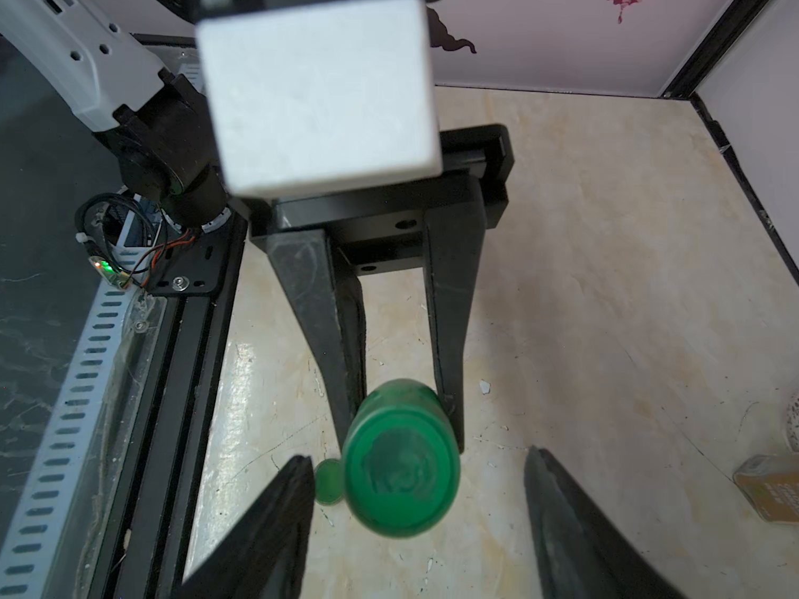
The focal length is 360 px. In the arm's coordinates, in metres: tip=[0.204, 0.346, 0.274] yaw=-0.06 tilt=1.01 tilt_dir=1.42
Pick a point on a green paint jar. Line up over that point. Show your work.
Green paint jar: at (400, 456)
Where the gripper would land: (419, 472)
Error right in the picture ≈ -0.005 m
Error up in the picture ≈ 0.004 m
Picture right, in the arm's axes = (cos(yaw), sin(yaw)) = (cos(-0.06), sin(-0.06)) = (0.998, -0.060)
Picture up, in the arm's axes = (-sin(yaw), cos(yaw)) = (0.060, 0.998)
Move = error right * picture right + error up * picture up = -0.005 * (0.998, -0.060) + 0.004 * (0.060, 0.998) = (-0.005, 0.004) m
New position = tip + move = (0.204, 0.346) + (-0.005, 0.004) = (0.199, 0.350) m
Distance to move = sqrt((-0.005)^2 + 0.004^2) = 0.006 m
Lined up before moving (within 0.02 m)? 0.006 < 0.02, so yes
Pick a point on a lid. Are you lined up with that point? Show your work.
Lid: at (325, 483)
Where the gripper would land: (419, 472)
Error right in the picture ≈ -0.044 m
Error up in the picture ≈ 0.003 m
Picture right, in the arm's axes = (cos(yaw), sin(yaw)) = (cos(-0.06), sin(-0.06)) = (0.998, -0.060)
Picture up, in the arm's axes = (-sin(yaw), cos(yaw)) = (0.060, 0.998)
Move = error right * picture right + error up * picture up = -0.044 * (0.998, -0.060) + 0.003 * (0.060, 0.998) = (-0.044, 0.006) m
New position = tip + move = (0.204, 0.346) + (-0.044, 0.006) = (0.160, 0.352) m
Distance to move = sqrt((-0.044)^2 + 0.006^2) = 0.044 m
Lined up (within 0.02 m)? 0.044 >= 0.02, so no
